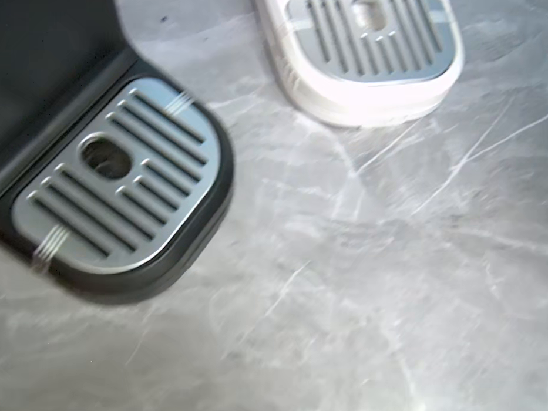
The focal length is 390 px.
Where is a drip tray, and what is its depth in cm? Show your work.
Location: (370, 37)
Edges: (298, 40), (451, 33)
Size in the image = √((451 − 298)² + (40 − 33)²) = 153 px
True size ≈ 9.8 cm
Distance = focal length × true size / size in the image = 390 × 9.8 / 153 = 25.0 cm
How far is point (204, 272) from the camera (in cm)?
20.7
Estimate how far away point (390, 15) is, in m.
0.245
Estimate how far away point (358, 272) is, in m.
0.214
